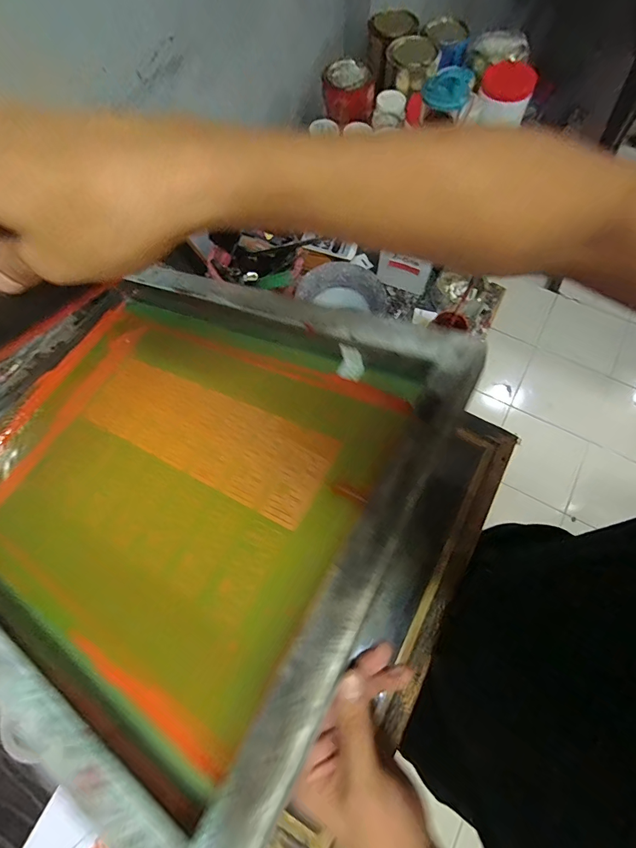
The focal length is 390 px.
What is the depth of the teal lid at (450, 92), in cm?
60.8
